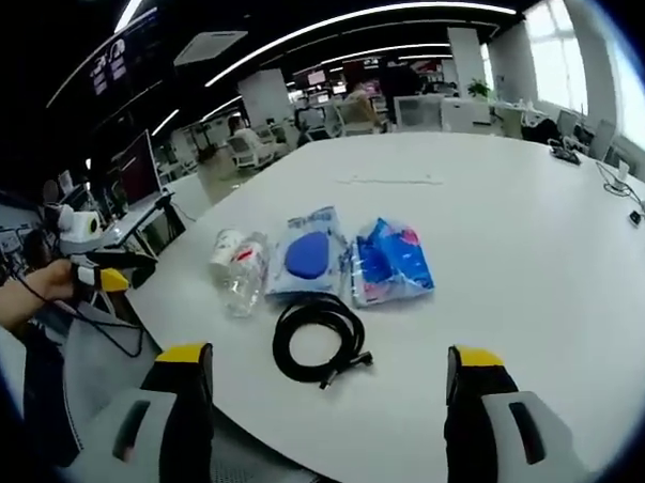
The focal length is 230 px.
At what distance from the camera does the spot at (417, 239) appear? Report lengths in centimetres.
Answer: Roughly 32.9 centimetres from the viewpoint.
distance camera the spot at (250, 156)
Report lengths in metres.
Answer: About 2.949 metres.
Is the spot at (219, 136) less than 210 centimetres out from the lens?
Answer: no
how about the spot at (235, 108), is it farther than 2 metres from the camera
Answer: yes
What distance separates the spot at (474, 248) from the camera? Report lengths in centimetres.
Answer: It's 29.2 centimetres away.
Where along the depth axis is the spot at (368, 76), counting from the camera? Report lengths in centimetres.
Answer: Estimated at 259.5 centimetres.
